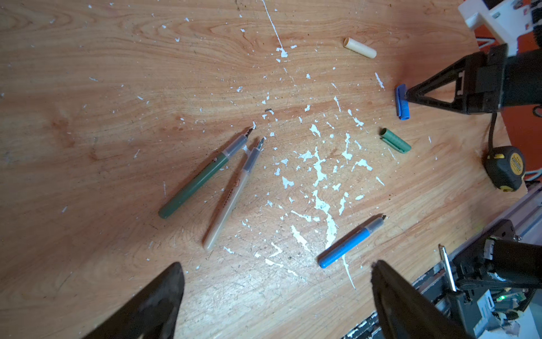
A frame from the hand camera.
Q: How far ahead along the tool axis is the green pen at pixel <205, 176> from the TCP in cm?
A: roughly 10.7 cm
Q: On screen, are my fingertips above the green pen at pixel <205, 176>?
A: no
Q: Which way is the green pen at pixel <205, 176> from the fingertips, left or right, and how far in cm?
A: left by 6.9 cm
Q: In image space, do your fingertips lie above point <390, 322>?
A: yes
